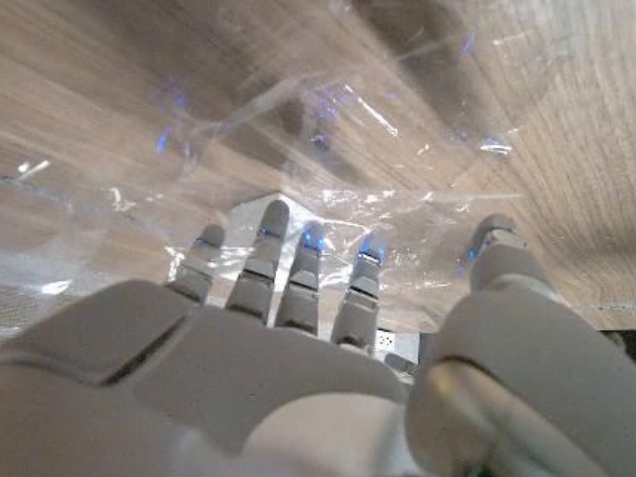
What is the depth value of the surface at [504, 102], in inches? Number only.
5.7
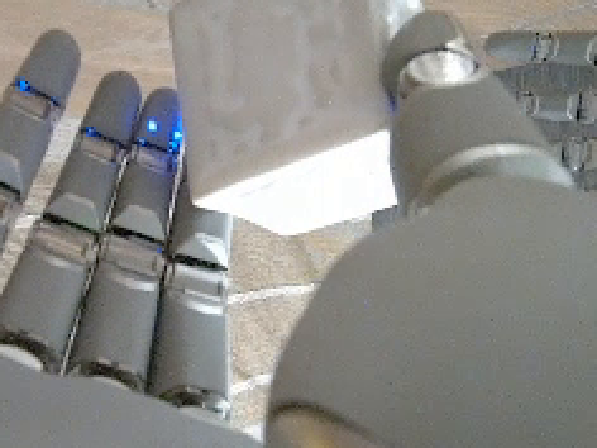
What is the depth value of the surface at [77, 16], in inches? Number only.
11.8
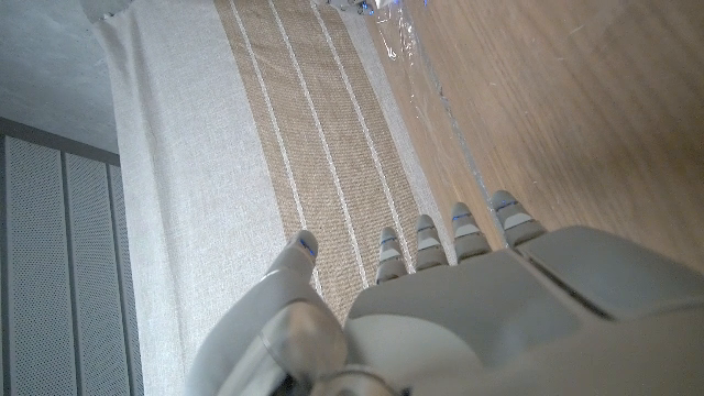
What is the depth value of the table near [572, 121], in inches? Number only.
5.6
